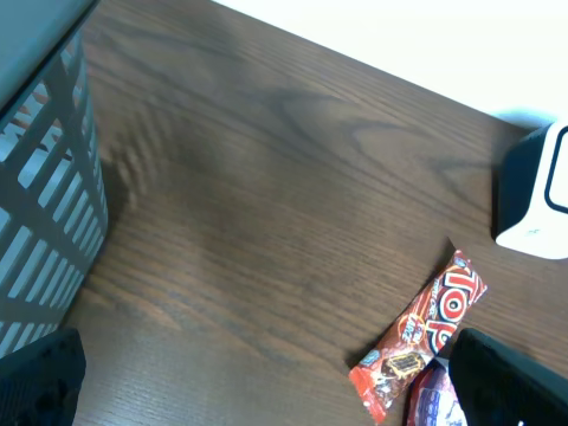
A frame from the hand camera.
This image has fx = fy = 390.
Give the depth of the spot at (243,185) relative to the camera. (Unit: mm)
approx. 375 millimeters
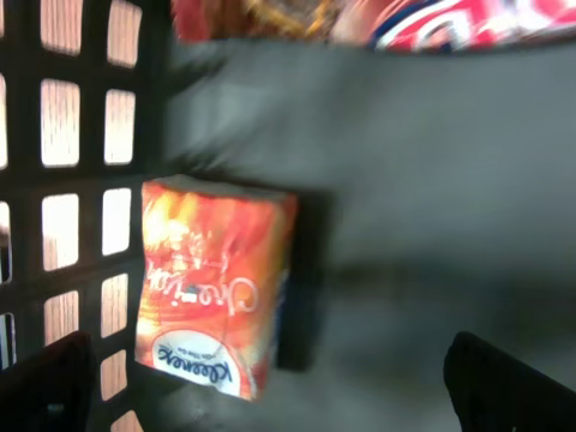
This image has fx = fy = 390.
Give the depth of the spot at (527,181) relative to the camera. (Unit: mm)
approx. 118 millimeters
